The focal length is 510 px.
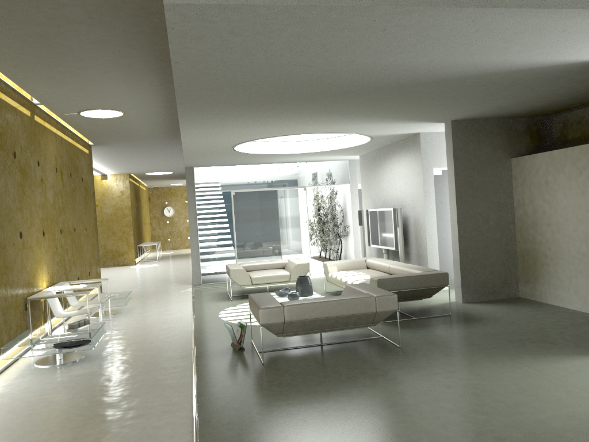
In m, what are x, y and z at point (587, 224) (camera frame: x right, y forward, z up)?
(3.62, 6.30, -0.04)

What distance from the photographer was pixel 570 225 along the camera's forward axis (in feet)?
21.6

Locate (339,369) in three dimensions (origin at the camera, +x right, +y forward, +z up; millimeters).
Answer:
(421, 4818, -1399)

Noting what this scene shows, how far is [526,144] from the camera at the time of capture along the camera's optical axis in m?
7.75

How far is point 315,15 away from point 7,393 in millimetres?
4317

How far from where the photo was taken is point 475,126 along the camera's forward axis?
24.9ft

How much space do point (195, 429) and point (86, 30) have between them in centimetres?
361

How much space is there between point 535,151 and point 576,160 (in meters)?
1.40

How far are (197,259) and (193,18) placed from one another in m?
9.06

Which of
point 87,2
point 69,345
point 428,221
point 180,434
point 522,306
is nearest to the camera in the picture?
point 180,434

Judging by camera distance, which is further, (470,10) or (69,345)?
(69,345)

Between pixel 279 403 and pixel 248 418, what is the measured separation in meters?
0.35

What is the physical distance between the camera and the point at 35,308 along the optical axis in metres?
6.75

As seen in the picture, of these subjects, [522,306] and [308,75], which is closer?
[308,75]

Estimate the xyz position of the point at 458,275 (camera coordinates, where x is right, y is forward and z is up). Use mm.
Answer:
(2444, 7591, -817)

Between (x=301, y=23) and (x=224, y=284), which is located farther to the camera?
(x=224, y=284)

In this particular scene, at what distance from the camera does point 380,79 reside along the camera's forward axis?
4.80 meters

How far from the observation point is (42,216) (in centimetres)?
735

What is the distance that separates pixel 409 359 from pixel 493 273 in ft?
10.9

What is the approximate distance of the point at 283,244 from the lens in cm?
1208

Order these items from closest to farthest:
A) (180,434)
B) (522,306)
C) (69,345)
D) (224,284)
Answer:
(180,434) < (69,345) < (522,306) < (224,284)

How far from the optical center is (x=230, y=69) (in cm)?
417

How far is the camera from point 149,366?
5.34 metres
